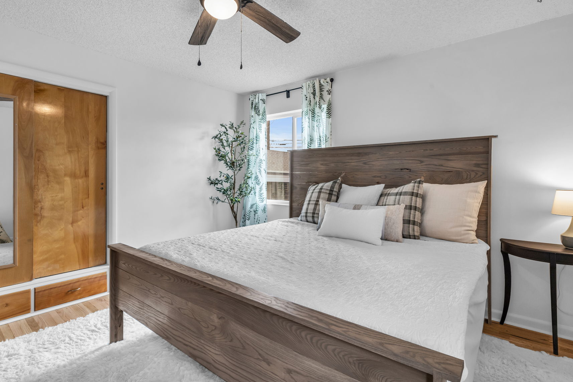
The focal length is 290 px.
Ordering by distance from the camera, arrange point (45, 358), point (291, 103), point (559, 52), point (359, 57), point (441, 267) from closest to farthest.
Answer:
1. point (441, 267)
2. point (45, 358)
3. point (559, 52)
4. point (359, 57)
5. point (291, 103)

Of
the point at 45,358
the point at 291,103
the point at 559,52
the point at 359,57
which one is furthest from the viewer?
the point at 291,103

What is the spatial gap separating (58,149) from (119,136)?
1.88 ft

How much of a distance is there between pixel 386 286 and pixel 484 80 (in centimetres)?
234

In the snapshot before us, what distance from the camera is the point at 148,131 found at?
11.0 ft

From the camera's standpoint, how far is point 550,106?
2.34m

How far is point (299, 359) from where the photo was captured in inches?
44.0

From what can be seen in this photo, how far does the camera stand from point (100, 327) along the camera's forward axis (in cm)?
228

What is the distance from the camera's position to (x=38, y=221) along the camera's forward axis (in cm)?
261

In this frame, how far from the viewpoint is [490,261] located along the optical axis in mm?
2569

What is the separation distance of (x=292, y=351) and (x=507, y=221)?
2353 millimetres

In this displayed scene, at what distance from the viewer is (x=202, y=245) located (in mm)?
2025

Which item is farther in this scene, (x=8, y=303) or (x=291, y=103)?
(x=291, y=103)

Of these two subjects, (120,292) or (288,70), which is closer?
(120,292)

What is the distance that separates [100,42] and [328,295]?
123 inches

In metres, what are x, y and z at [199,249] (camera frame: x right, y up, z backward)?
(-0.58, -0.38, -1.91)

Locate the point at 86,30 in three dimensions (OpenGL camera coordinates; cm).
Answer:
(-178, 143, -246)

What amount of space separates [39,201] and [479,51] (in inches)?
167

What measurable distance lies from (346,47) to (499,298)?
266 centimetres

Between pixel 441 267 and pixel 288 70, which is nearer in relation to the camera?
pixel 441 267

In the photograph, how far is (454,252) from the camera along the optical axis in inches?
75.8

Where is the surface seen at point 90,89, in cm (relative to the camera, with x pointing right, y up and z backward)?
(-201, 104, -286)

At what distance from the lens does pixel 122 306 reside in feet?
6.55
